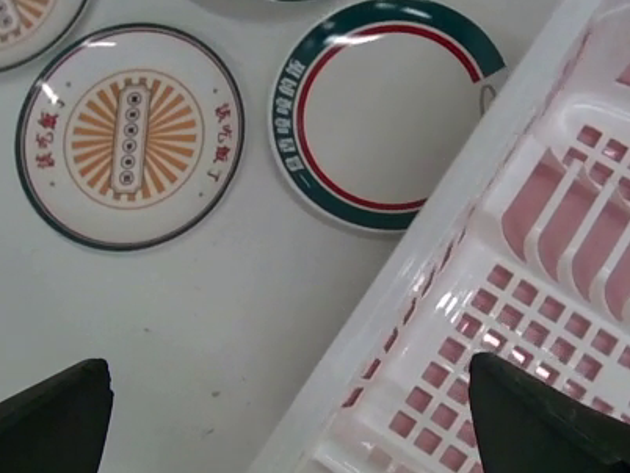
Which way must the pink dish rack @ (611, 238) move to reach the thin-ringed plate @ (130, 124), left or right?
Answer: Left.
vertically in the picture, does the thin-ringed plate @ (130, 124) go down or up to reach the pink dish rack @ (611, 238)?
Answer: Down.
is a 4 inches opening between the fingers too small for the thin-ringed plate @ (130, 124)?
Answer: Yes.
